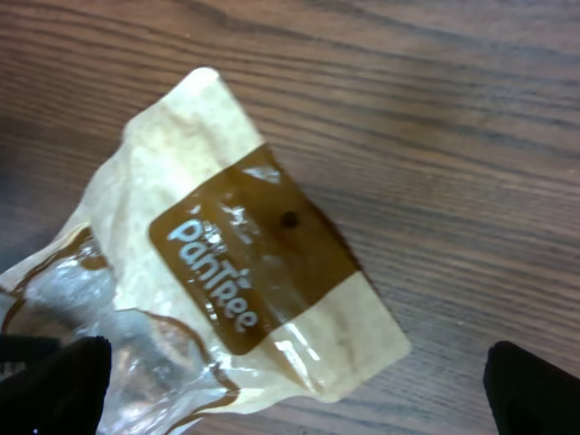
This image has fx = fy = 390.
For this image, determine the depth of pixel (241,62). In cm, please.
Depth: 16.7 cm.
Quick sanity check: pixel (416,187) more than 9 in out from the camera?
no
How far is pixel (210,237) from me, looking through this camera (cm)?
Approximately 17.6 cm.
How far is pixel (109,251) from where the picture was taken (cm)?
Roughly 19.2 cm from the viewpoint.
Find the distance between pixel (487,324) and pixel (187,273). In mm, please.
I get 132 mm.
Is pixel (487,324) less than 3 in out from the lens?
no
